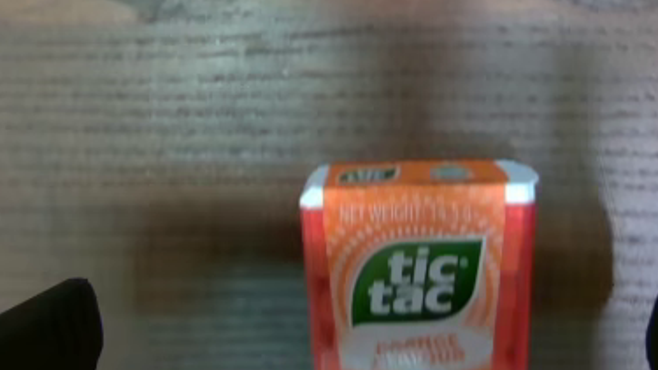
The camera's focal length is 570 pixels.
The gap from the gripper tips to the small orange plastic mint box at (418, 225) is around 0.020 m.
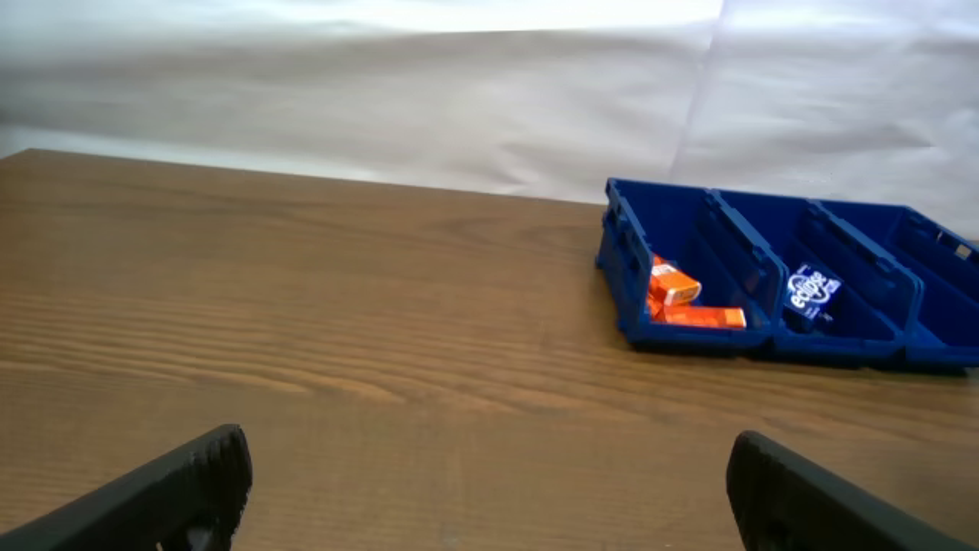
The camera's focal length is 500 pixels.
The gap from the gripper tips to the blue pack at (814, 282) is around 0.399 m.
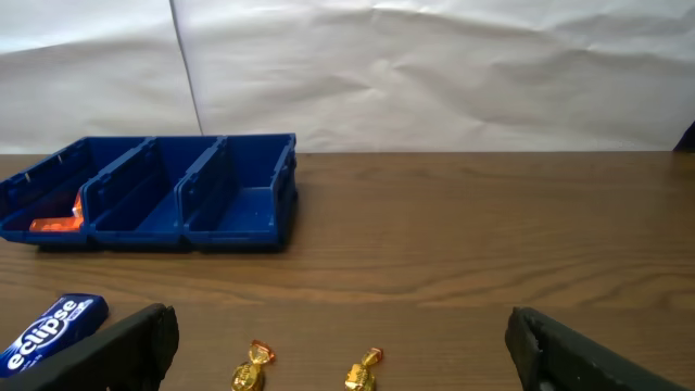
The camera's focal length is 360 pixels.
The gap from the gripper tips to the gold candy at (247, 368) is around 0.197 m.
